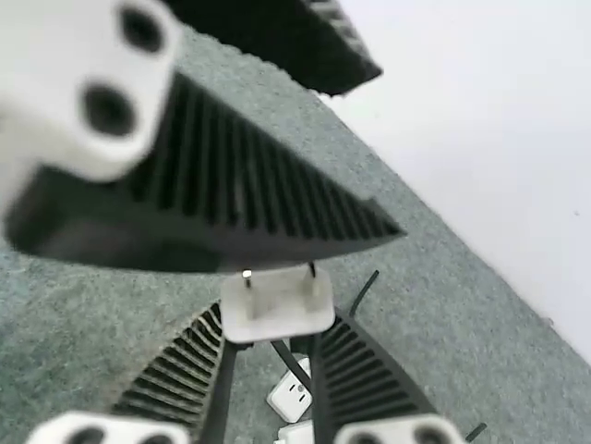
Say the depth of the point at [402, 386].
86 mm
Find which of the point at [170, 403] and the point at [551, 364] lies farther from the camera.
the point at [551, 364]
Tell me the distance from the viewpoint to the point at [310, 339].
108 mm
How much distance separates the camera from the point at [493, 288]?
525 mm
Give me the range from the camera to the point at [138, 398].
80 mm
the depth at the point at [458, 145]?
498 mm
